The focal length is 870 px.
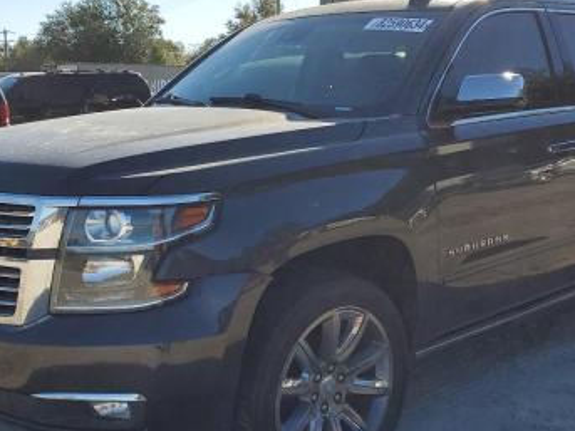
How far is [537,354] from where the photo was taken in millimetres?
4946

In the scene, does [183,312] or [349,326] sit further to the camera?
[349,326]

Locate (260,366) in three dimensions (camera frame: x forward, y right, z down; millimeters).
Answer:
(3002, -92, 521)

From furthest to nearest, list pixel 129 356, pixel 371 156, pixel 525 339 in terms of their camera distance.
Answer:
pixel 525 339 → pixel 371 156 → pixel 129 356

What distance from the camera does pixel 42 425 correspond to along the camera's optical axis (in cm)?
288

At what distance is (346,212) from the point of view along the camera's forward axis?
10.6ft

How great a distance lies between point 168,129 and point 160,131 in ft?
0.15

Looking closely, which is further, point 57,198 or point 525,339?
point 525,339

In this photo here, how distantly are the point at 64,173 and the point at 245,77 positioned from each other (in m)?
1.67

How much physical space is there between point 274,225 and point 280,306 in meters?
0.30

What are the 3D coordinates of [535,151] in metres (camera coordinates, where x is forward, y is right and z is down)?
(4.15, 1.18, -0.30)

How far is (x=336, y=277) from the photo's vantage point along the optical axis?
327 centimetres

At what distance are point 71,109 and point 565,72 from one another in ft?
48.6

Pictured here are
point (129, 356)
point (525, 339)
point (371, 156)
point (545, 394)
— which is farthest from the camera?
point (525, 339)

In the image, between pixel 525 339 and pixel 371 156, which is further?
pixel 525 339

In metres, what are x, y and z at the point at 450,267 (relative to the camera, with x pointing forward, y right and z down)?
(3.71, 0.70, 0.22)

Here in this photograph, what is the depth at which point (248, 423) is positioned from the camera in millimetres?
3008

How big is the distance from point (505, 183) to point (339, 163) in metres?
1.07

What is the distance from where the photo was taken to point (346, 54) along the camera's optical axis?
4.10 m

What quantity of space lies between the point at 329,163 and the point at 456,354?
217 cm

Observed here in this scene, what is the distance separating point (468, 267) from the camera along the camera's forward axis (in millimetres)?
3816

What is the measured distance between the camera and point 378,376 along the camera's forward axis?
3516mm

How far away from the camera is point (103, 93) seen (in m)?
18.2
